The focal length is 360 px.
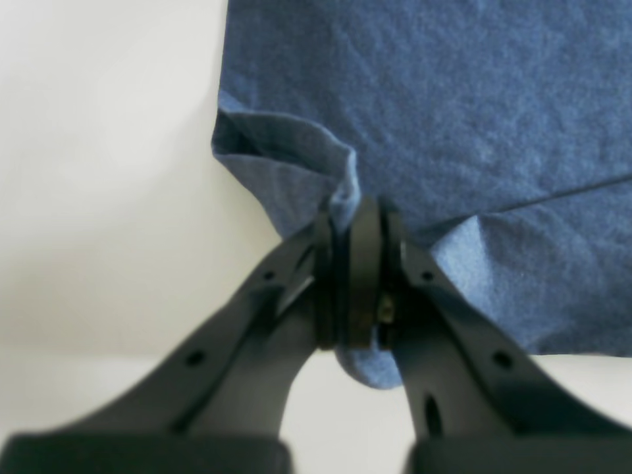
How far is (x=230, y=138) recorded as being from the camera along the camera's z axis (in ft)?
0.665

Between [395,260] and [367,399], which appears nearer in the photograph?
[395,260]

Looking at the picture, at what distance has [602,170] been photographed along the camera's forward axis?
0.198 meters

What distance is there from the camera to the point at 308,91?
0.222m

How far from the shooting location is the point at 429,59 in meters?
0.213

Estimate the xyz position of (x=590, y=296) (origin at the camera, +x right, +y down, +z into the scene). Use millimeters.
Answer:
(154, 34, 185)

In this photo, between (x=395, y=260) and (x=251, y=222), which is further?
(x=251, y=222)

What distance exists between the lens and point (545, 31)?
202 mm

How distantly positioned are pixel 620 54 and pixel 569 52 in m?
0.029

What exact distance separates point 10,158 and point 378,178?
9.46 inches

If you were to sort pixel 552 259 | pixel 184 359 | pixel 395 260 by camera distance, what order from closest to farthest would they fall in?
1. pixel 184 359
2. pixel 395 260
3. pixel 552 259

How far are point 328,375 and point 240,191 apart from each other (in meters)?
0.126

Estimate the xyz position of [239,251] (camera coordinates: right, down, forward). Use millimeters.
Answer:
(-47, 9, 230)

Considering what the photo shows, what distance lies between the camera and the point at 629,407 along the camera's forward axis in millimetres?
193

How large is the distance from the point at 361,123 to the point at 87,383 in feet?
0.783

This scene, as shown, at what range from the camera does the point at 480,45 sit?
20.8 cm

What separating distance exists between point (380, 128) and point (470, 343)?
17.6 centimetres

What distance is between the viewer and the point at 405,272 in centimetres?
8.6

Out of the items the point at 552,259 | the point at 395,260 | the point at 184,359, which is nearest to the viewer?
the point at 184,359

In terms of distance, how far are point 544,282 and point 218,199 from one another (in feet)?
0.649

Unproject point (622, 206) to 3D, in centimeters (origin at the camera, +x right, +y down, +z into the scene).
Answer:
(17.8, -1.8, 19.0)

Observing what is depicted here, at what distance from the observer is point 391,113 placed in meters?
0.215

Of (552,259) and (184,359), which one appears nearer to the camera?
(184,359)
